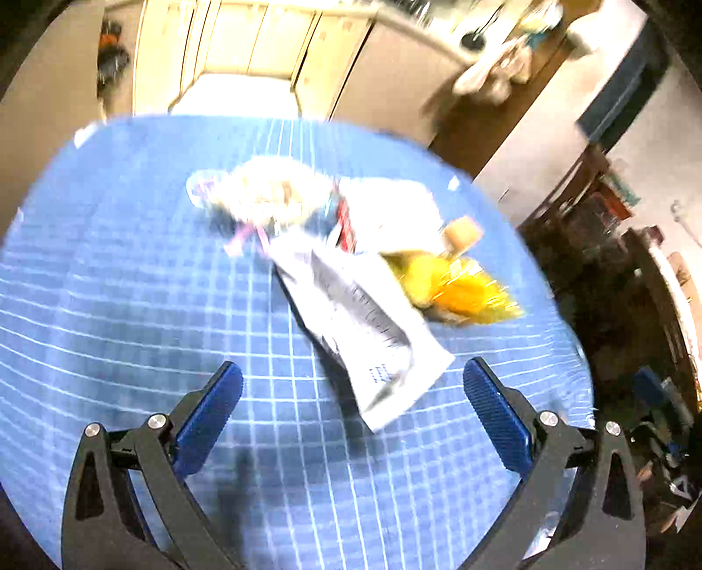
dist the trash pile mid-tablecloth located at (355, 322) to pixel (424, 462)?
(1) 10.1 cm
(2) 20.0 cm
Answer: (1) 10.1 cm
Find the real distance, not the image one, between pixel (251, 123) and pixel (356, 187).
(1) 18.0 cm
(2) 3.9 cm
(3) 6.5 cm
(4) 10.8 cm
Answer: (1) 18.0 cm
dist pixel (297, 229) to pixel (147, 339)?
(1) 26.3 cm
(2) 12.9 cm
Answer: (2) 12.9 cm
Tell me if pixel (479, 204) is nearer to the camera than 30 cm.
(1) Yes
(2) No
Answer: (2) No
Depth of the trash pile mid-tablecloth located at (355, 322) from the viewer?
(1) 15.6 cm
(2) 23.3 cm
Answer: (1) 15.6 cm
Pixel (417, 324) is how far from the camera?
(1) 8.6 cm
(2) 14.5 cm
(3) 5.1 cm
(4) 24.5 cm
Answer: (2) 14.5 cm
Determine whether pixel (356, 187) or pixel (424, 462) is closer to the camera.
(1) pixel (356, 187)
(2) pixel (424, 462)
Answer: (2) pixel (424, 462)
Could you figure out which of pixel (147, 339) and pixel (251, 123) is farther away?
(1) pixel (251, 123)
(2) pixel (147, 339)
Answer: (1) pixel (251, 123)
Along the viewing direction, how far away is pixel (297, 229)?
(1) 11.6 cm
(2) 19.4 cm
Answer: (2) 19.4 cm
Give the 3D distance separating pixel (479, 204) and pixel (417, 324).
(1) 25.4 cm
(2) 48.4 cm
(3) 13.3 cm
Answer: (2) 48.4 cm
